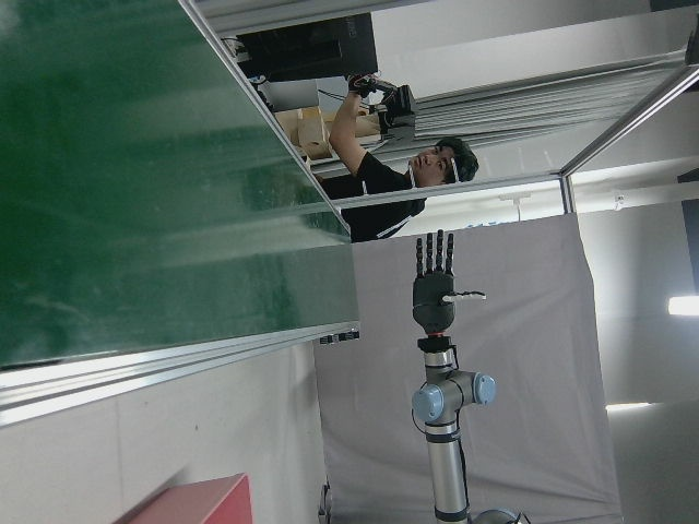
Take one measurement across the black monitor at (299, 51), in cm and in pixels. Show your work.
Actual size ≈ 31.1 cm
Opposite edges: (251, 58), (374, 42)
Size in the image = sqrt((374 - 251)^2 + (58 - 42)^2) = 124 px
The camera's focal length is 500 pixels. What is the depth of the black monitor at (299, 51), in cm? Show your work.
Depth = focal length * actual size / size in the image = 500 * 31.1 / 124 = 125.4 cm
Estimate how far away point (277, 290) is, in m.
0.572
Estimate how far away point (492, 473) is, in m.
1.626
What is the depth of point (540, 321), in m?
1.653
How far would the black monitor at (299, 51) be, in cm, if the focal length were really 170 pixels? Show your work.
Depth = focal length * actual size / size in the image = 170 * 31.1 / 124 = 42.6 cm
